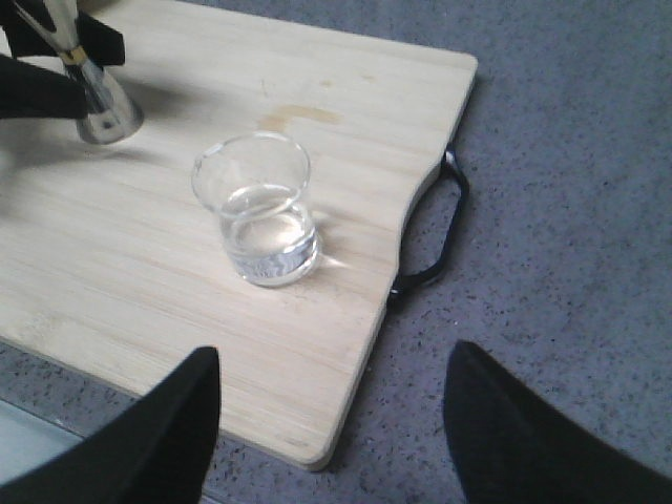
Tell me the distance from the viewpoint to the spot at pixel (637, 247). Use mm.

about 272 mm

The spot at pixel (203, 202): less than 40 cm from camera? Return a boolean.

true

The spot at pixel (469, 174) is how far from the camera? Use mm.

about 308 mm

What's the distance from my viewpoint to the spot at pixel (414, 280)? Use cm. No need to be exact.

about 25 cm

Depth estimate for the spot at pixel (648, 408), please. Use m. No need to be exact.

about 0.22 m

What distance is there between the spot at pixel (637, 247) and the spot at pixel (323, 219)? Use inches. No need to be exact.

about 7 in

